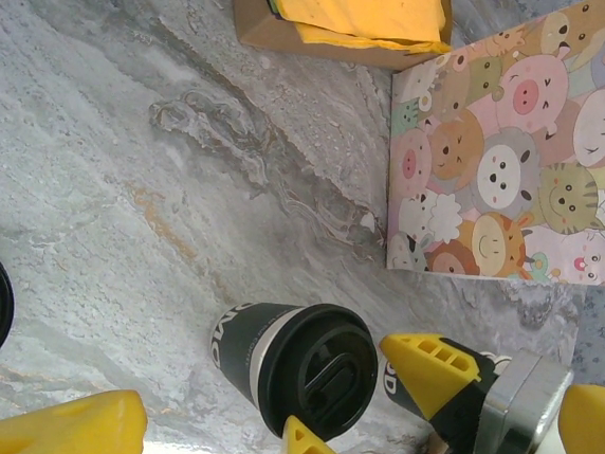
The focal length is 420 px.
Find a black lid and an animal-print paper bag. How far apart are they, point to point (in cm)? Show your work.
Black lid: pixel (325, 369), depth ~ 24.7 cm
Animal-print paper bag: pixel (534, 142), depth ~ 31.1 cm
Difference across the image ~ 21.8 cm
Depth difference = 31.1 - 24.7 = 6.4 cm
Distance = sqrt(difference across the image**2 + depth difference**2) = sqrt(21.8**2 + 6.4**2) = 22.7 cm
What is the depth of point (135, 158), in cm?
29.1
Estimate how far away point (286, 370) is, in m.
0.23
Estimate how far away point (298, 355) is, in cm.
23.6
